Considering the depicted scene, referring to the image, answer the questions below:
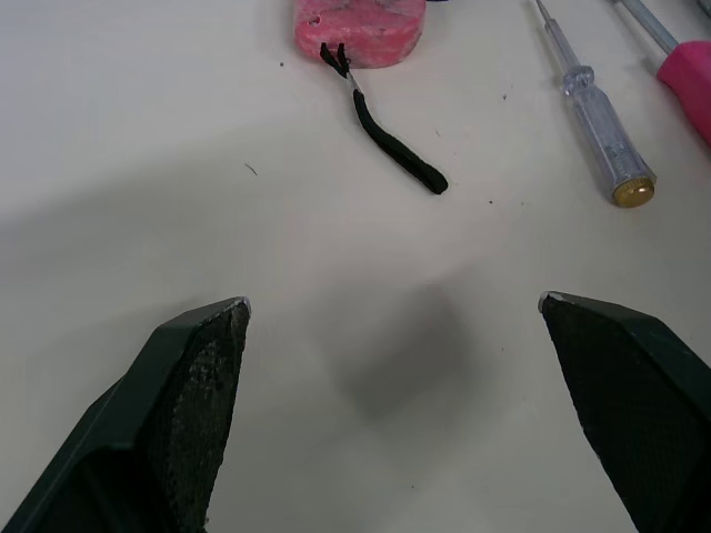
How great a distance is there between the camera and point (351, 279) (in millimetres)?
125

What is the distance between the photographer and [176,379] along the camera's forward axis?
6.3 centimetres

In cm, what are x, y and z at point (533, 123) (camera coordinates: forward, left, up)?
(16.2, -6.5, 5.4)

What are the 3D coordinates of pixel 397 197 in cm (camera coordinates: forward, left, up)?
(13.9, -1.2, 2.3)

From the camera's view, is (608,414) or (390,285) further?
(390,285)

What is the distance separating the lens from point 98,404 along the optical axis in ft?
0.203

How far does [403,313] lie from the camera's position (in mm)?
123

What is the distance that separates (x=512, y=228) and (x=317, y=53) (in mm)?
98

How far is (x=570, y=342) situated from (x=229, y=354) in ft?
0.228

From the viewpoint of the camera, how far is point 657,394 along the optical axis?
0.065 meters

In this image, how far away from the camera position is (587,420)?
0.085 meters

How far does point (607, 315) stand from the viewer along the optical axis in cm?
7.7

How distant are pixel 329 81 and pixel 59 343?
11.9cm

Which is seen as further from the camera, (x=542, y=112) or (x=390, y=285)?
(x=542, y=112)

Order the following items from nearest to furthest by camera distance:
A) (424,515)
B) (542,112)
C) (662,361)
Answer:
(662,361), (424,515), (542,112)

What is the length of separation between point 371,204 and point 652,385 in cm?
9.0

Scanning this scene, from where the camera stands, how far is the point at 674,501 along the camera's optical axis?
0.205 ft

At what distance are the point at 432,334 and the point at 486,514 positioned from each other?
4.5cm

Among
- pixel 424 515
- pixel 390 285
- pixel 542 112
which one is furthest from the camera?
pixel 542 112

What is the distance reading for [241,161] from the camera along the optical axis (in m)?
0.139

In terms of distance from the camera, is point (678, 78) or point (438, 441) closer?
point (438, 441)

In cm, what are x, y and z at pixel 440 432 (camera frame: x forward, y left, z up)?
(11.2, -2.1, -4.2)
